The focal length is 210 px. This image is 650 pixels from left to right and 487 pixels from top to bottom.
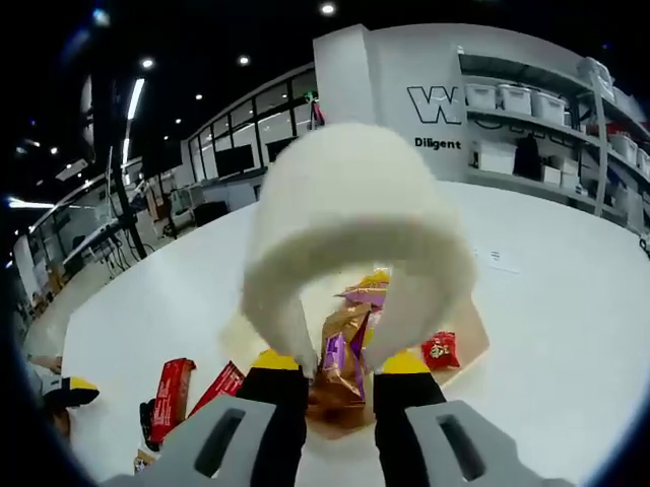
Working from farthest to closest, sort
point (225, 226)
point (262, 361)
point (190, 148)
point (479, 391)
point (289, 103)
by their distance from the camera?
1. point (190, 148)
2. point (289, 103)
3. point (225, 226)
4. point (479, 391)
5. point (262, 361)

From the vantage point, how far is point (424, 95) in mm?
1753

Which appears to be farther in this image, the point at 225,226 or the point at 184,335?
the point at 225,226

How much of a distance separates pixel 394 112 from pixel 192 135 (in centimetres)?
496.3

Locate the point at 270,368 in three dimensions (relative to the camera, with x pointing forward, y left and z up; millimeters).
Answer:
(80, 29, -50)

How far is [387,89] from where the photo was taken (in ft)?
6.214

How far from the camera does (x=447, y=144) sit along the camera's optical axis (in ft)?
6.281

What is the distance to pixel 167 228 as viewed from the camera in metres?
3.083

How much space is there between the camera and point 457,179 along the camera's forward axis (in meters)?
2.040

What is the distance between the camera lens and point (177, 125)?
325.1 cm

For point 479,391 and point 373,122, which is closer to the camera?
point 479,391

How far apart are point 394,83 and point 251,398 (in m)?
2.754

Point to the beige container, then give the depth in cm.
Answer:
[469,327], 13.5 cm

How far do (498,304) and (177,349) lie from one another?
34.5 cm

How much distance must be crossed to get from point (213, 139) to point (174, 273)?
5.262 metres

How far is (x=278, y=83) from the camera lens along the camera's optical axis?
2.759 m

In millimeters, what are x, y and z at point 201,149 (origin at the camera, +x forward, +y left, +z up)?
(4198, 3477, 2667)

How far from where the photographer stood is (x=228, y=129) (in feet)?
12.119
